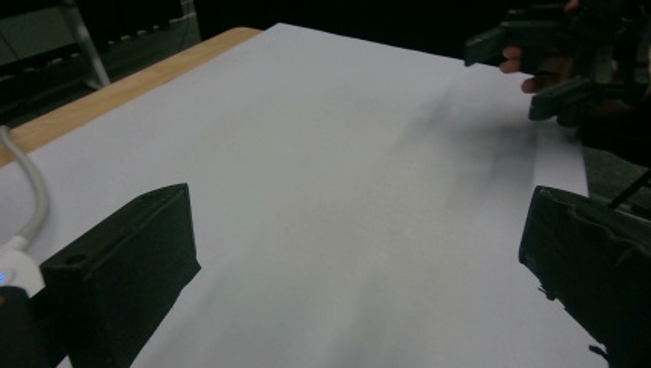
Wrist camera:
Of the spot at pixel (211,25) and the spot at pixel (528,161), the one nearer the lens is the spot at pixel (528,161).
Measured in 3D, the distance from the spot at pixel (77,31) to the spot at pixel (442,157) is 169.0 centimeters.
The spot at pixel (79,63) lies at roughly 176.3 centimeters from the camera.
In the real scene, the spot at pixel (237,227) and the spot at pixel (79,63) are separated by 205.9 centimeters, point to point.
The spot at pixel (237,227) appears at a camera distance of 27.1 centimeters.
Going straight from the spot at pixel (528,161) to the spot at pixel (211,25) covers 128.9 centimeters.
From the camera's viewpoint, the closer of the spot at pixel (442,157) and the spot at pixel (138,315) is the spot at pixel (138,315).
The spot at pixel (77,31) sits 139.6 centimeters from the camera.
